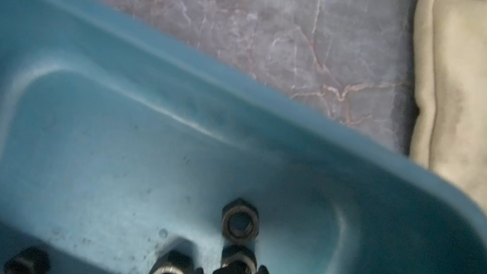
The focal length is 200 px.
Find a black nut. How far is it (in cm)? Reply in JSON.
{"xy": [27, 266], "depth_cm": 11.5}
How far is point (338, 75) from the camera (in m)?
0.114
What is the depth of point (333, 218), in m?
0.122
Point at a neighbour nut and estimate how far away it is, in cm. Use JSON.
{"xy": [239, 212], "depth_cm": 11.7}
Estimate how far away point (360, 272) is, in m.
0.115
